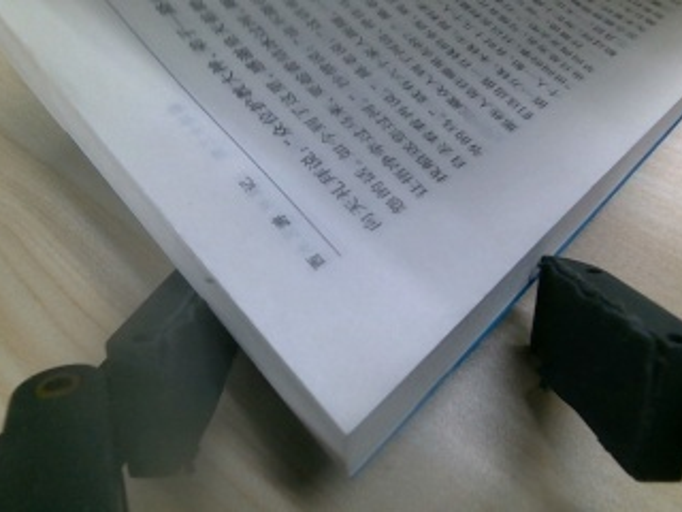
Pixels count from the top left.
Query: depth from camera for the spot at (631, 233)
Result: about 122 mm
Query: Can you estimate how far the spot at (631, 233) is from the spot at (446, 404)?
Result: about 70 mm
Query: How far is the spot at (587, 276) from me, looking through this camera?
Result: about 80 mm
